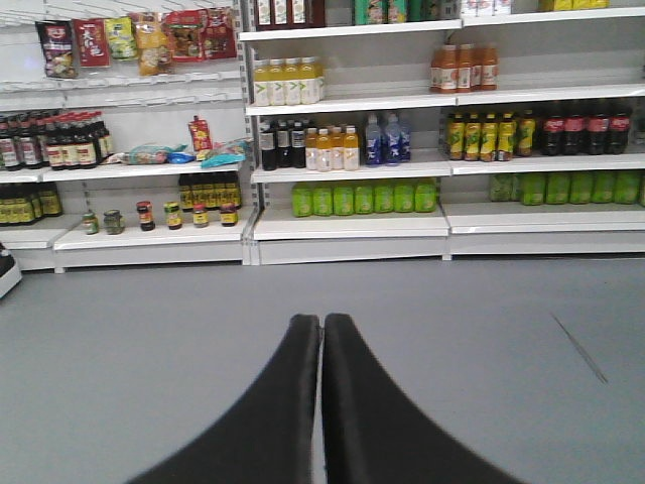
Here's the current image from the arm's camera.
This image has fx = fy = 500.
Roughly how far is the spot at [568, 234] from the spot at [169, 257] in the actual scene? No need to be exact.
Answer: I'd say 6 ft.
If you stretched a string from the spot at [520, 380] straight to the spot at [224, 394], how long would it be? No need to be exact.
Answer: Looks like 3 ft.
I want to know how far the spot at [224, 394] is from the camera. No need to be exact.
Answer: About 5 ft from the camera.
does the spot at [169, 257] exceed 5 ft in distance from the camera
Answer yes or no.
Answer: yes
